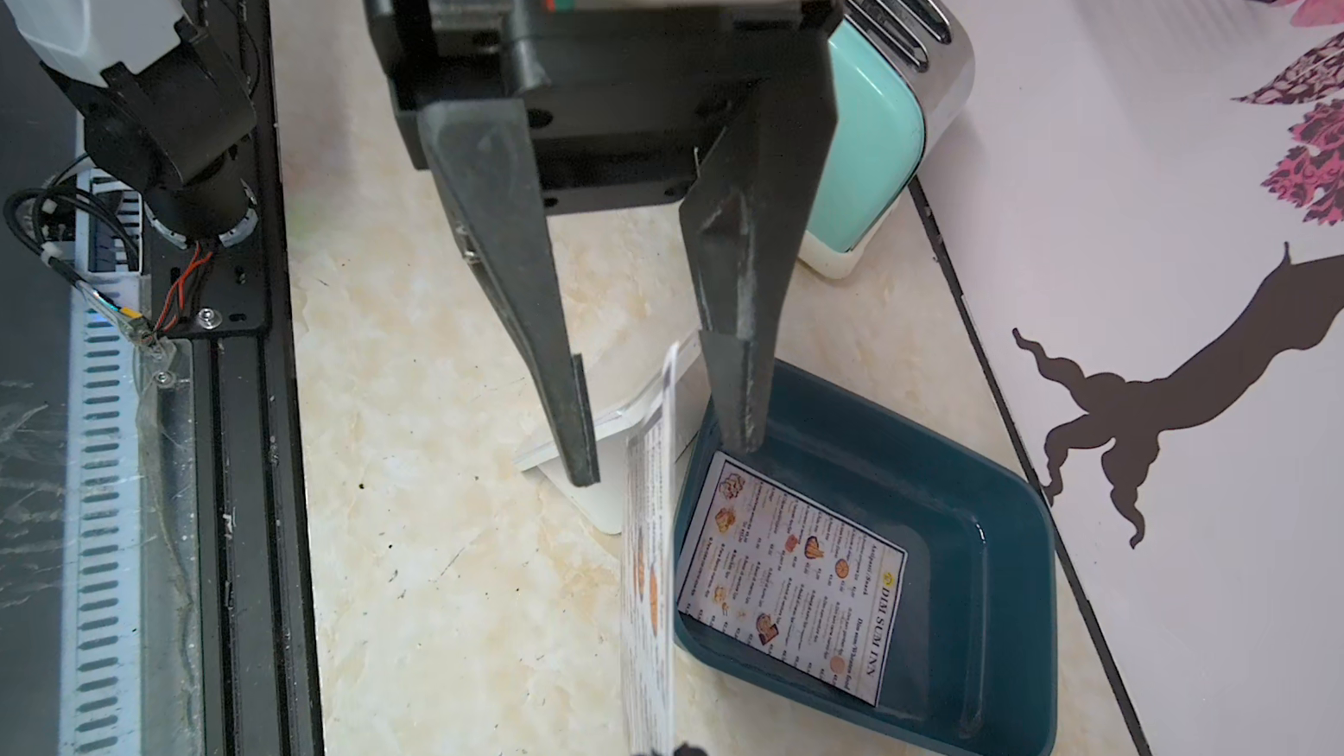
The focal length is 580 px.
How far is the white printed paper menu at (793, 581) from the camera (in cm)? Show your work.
Real size ≈ 13.9 cm
Edges: (760, 648), (829, 510)
Size in pixels = √((829 − 760)² + (648 − 510)²) = 154 px
Distance = focal length × real size / size in pixels = 580 × 13.9 / 154 = 52.4 cm
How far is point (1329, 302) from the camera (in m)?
0.461
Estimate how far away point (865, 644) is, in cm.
52.1
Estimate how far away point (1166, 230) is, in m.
0.552
